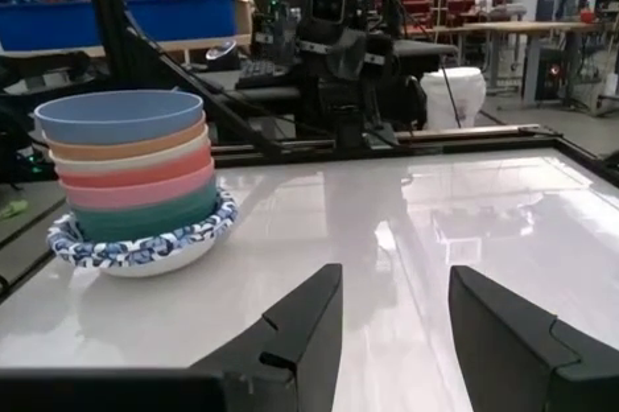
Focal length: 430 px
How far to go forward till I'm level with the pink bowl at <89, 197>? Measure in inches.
10.8
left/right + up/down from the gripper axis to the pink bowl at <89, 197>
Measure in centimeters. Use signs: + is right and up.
(-25.5, -7.1)
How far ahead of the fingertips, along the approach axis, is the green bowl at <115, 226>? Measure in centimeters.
27.9
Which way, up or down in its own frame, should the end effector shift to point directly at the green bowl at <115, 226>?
down
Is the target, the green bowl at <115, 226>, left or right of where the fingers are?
left
